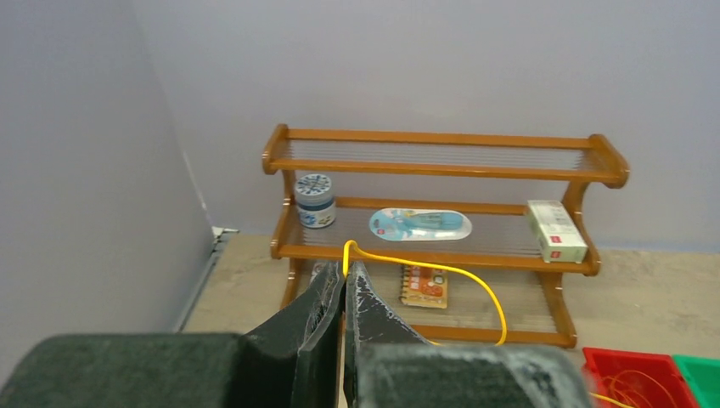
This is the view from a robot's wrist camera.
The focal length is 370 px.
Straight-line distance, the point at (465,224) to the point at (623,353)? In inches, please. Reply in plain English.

The Euclidean distance from the point at (465,224) to the point at (623,353) measures 11.2 in.

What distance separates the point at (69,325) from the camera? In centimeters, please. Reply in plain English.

The point at (69,325) is at a depth of 46.4 cm.

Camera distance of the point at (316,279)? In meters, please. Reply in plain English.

From the lens, the point at (316,279) is about 0.118 m away.

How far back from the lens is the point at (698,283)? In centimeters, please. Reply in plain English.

From the lens, the point at (698,283) is about 70.3 cm away.

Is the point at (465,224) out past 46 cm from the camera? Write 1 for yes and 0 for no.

1

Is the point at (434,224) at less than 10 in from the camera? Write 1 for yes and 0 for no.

0

